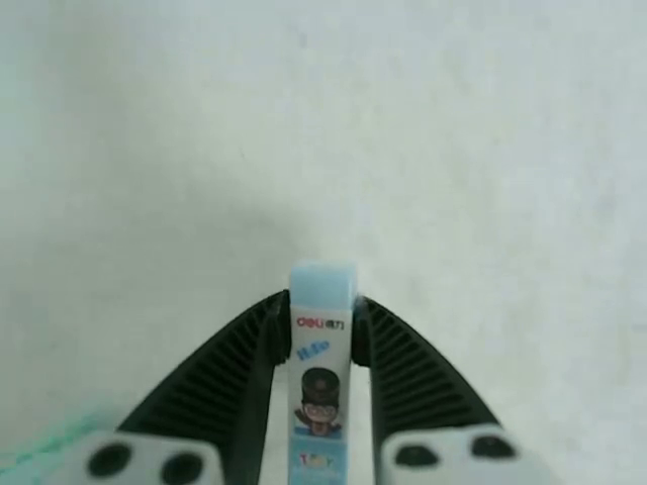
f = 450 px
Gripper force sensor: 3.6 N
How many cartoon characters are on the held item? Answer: There is one cartoon character on it.
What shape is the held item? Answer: It is a long, narrow rectangular block.
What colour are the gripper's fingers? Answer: The gripper's fingers are black.
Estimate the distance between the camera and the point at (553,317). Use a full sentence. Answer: Along the camera's viewing axis, the point at (553,317) is 168 mm out.
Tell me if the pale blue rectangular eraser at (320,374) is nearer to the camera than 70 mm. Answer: no
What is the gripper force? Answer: 3.6 N
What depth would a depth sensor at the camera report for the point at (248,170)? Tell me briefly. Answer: The point at (248,170) sits 168 mm from the camera.
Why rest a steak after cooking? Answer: Resting a steak helps it keep more of its juices when it is cut.
